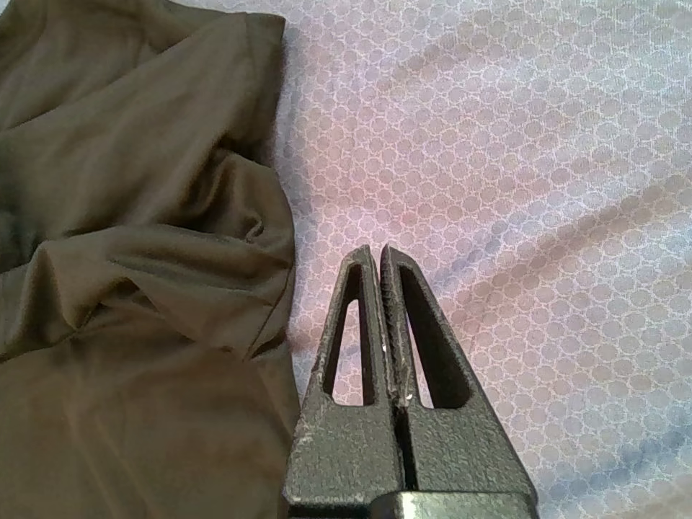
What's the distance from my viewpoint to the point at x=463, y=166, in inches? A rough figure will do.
8

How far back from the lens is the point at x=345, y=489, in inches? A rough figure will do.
3

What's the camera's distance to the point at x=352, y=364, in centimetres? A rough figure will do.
23

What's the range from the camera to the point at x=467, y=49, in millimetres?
197

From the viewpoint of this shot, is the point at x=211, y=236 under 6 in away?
No.

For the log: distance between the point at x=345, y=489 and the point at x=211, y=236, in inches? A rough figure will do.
6

